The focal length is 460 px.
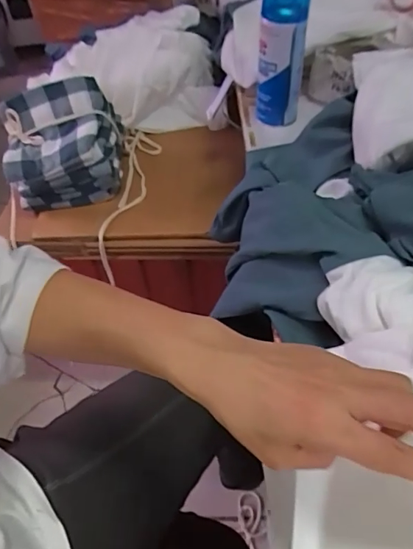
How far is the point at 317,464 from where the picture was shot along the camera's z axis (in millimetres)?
290

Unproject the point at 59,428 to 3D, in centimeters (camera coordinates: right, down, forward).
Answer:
(-15.6, 16.3, 48.4)

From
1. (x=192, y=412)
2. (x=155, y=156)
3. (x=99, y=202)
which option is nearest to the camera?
(x=192, y=412)

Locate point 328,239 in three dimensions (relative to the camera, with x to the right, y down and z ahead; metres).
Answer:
(0.118, -0.034, 0.446)

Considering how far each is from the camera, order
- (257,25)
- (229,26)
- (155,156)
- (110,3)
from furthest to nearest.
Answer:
(110,3), (155,156), (229,26), (257,25)

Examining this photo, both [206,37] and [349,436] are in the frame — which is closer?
[349,436]

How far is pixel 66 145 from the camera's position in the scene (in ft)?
2.690

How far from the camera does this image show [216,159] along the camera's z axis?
96.5cm

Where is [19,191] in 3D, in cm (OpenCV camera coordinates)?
(-34.4, -15.3, 83.8)

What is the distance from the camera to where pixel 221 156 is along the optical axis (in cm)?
96.0

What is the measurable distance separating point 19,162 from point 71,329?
59.8cm

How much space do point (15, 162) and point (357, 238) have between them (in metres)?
0.632

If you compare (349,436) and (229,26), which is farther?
(229,26)

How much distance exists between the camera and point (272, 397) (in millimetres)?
265

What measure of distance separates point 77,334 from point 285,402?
151 millimetres

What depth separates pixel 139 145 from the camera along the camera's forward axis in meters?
0.997

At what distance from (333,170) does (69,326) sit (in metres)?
0.409

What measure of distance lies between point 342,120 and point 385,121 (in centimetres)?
6.9

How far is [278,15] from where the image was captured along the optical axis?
0.605 metres

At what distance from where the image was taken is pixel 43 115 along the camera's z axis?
84.9 centimetres

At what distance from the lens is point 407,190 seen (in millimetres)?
450

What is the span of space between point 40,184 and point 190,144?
344mm
